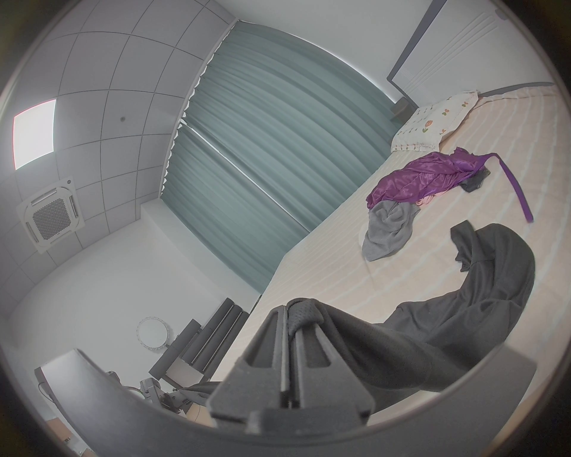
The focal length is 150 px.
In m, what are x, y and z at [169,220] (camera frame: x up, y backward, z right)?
(0.154, -2.482, -2.190)

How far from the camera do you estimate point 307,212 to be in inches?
72.09

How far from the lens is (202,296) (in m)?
2.33

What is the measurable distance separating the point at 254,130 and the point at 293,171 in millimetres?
671

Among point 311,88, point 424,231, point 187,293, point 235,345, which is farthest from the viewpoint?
point 187,293

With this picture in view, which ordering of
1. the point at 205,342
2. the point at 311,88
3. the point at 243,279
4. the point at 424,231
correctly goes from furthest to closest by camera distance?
the point at 243,279, the point at 205,342, the point at 311,88, the point at 424,231

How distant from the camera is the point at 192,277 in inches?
94.59

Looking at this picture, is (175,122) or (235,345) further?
(175,122)

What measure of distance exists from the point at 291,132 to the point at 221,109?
3.267 feet

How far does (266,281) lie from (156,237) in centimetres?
221.0

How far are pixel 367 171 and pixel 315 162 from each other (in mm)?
551

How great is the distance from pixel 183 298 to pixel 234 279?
3.105 ft

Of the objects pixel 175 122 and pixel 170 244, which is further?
pixel 170 244

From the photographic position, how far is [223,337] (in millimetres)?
1890

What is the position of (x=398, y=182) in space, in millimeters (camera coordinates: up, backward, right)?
(161, -448, 392)

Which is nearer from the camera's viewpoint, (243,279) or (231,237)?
(231,237)

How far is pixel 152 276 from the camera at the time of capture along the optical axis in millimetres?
2007

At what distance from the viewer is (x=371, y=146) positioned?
51.97 inches

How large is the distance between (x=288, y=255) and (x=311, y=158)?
1.07 m

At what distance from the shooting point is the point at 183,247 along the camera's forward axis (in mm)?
2387

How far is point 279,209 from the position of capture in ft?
6.32

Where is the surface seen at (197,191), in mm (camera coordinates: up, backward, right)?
(595, -2222, -1392)

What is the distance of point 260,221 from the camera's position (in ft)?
6.88
